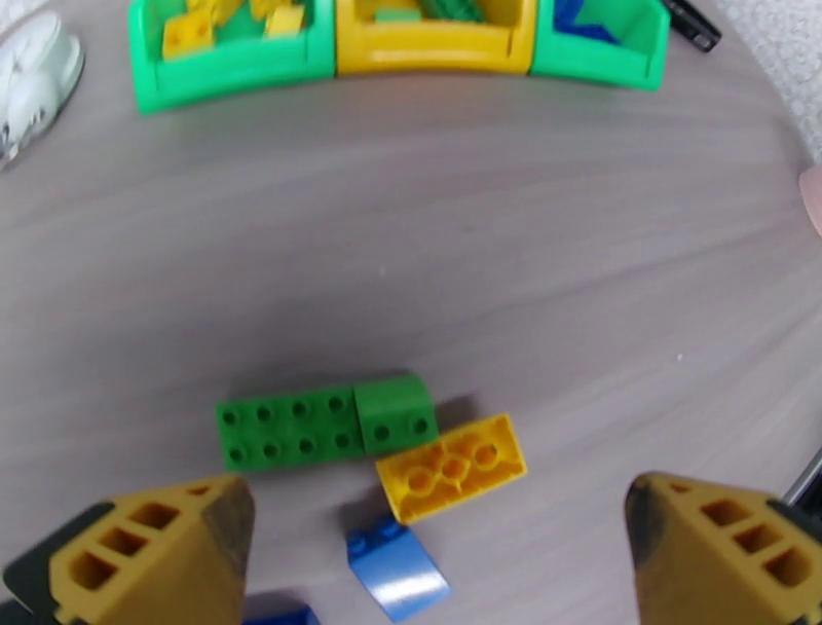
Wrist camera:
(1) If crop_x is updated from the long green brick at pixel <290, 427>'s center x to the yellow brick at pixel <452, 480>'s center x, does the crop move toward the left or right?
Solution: Right
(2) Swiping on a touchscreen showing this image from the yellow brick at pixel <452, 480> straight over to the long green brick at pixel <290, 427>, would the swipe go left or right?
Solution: Left
